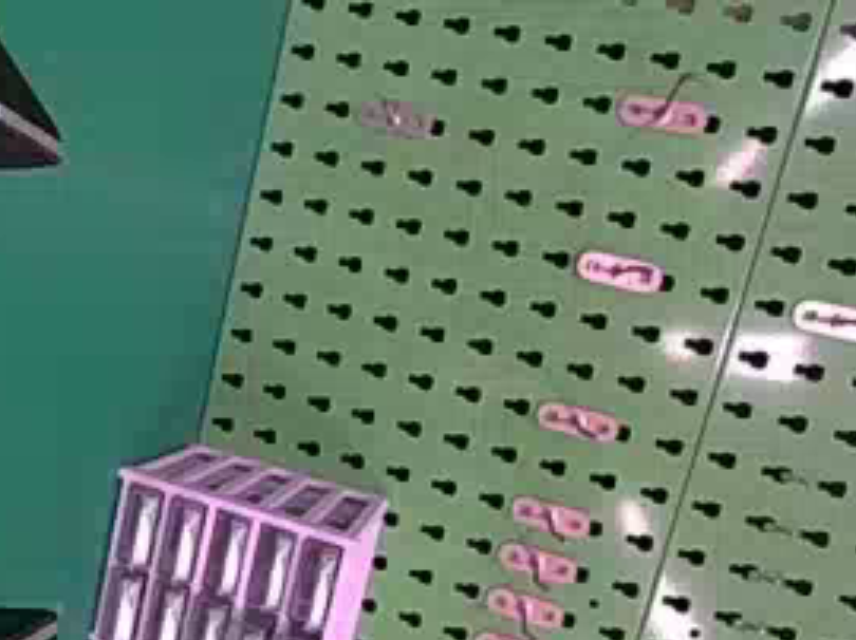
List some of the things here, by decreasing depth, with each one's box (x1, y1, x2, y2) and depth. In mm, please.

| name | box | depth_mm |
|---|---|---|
| pink pegboard hook | [485, 586, 567, 630] | 703 |
| pink pegboard hook | [514, 497, 599, 539] | 692 |
| pink pegboard hook | [498, 542, 583, 586] | 690 |
| pink pegboard hook | [539, 402, 621, 444] | 672 |
| pink pegboard hook | [577, 250, 666, 295] | 651 |
| pink pegboard hook | [618, 95, 713, 136] | 634 |

